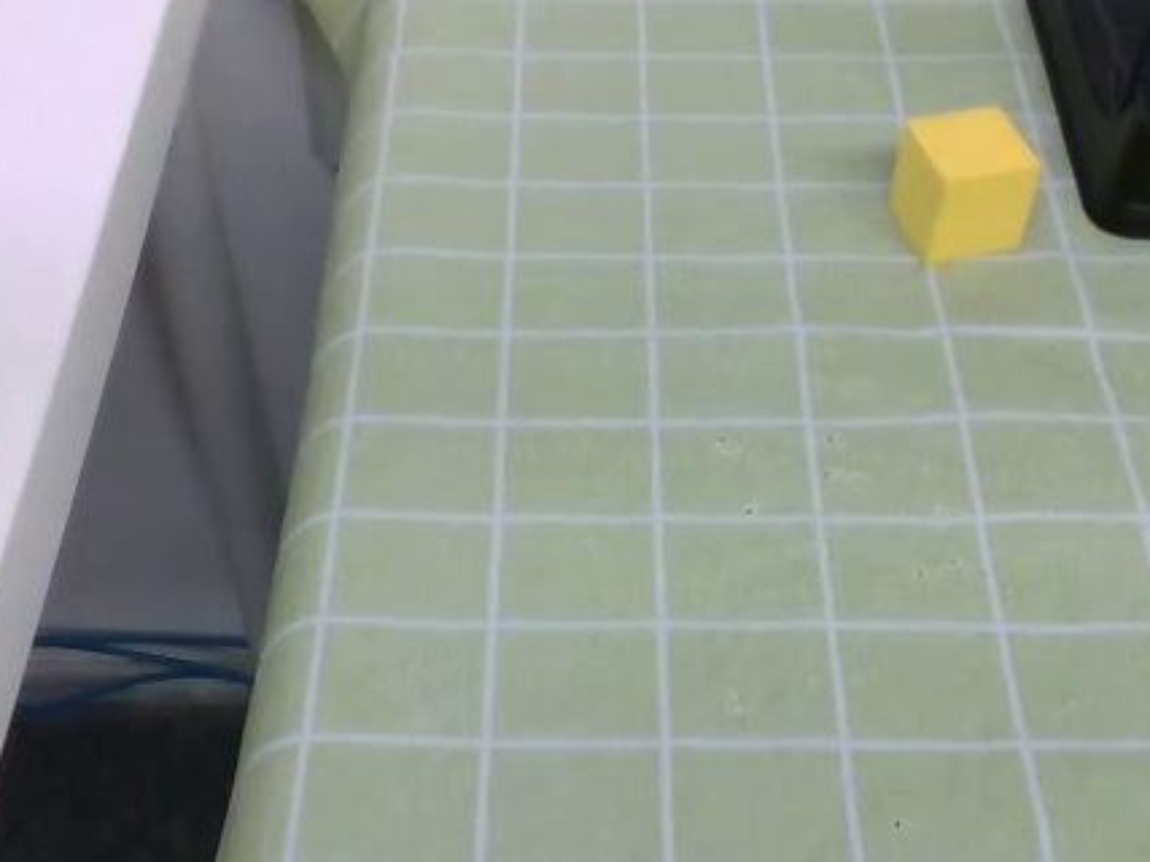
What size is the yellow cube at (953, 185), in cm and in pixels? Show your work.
True size ≈ 5.4 cm
Edge pixels: (893, 196), (1041, 171)
Size in the image = √((1041 − 893)² + (196 − 171)²) = 150 px
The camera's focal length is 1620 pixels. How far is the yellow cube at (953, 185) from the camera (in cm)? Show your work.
Depth = focal length × true size / size in the image = 1620 × 5.4 / 150 = 58.3 cm
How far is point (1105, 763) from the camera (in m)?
0.44
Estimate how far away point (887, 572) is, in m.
0.49
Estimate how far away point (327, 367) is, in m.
0.56
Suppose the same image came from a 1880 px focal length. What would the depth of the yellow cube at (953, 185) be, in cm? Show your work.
Depth = focal length × true size / size in the image = 1880 × 5.4 / 150 = 67.7 cm
